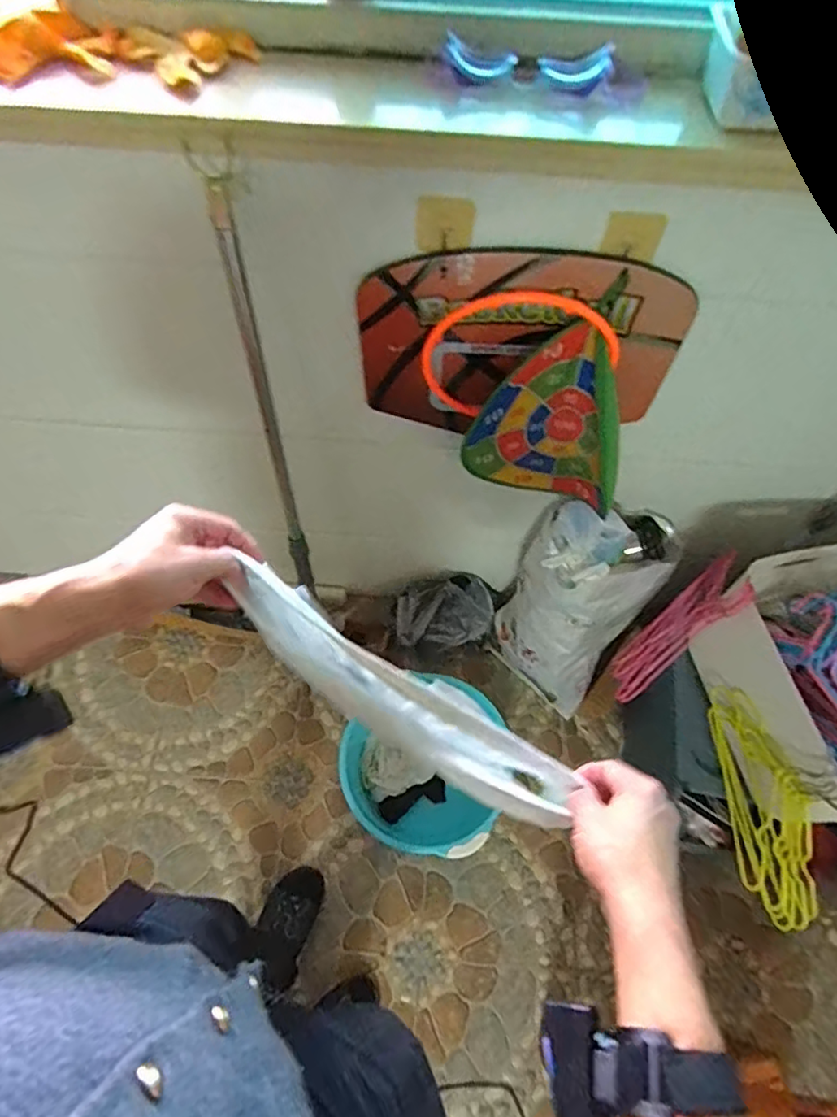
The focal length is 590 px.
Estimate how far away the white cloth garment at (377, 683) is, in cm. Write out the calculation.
Edges: (229, 590), (570, 820)
Real span ~ 33.6 cm
Span in pixels = sqrt((570 - 229)**2 + (820 - 590)**2) = 411 px
Depth = focal length * real span / span in pixels = 590 * 33.6 / 411 = 48.2 cm
